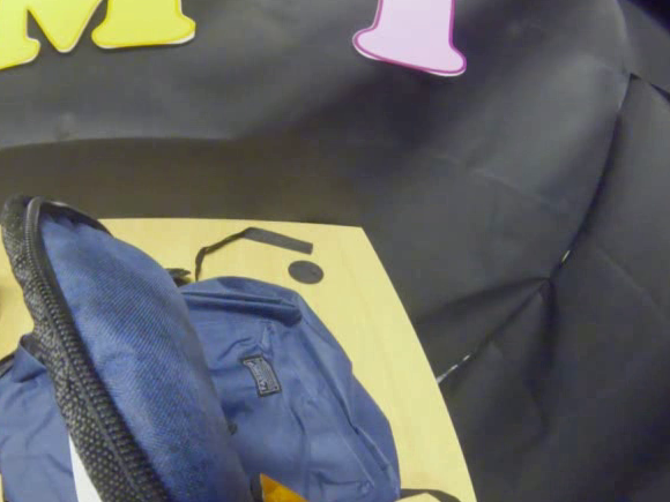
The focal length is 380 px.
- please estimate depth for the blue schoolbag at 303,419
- 13.4 inches
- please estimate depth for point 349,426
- 13.6 inches
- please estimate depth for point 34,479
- 7.9 inches
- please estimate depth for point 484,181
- 26.9 inches
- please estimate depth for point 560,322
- 28.2 inches
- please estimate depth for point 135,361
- 2.7 inches
